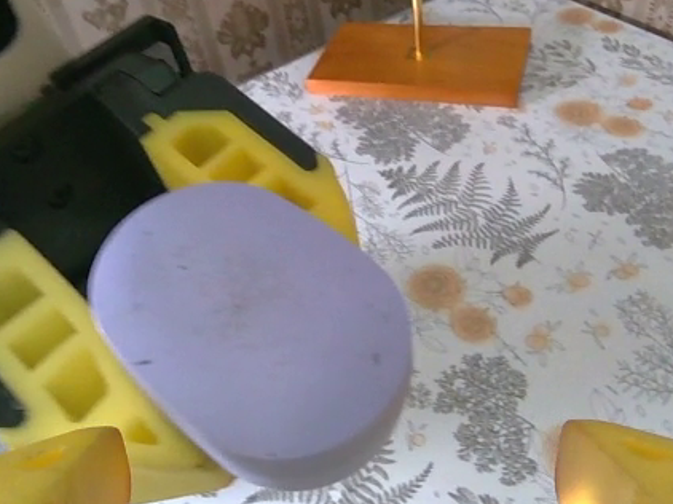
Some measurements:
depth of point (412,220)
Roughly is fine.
It's 20 inches away.
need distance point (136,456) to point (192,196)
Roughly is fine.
It comes to 2 inches.
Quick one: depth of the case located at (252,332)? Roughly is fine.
That's 4 inches.
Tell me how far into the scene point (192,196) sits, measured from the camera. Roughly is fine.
That's 4 inches.
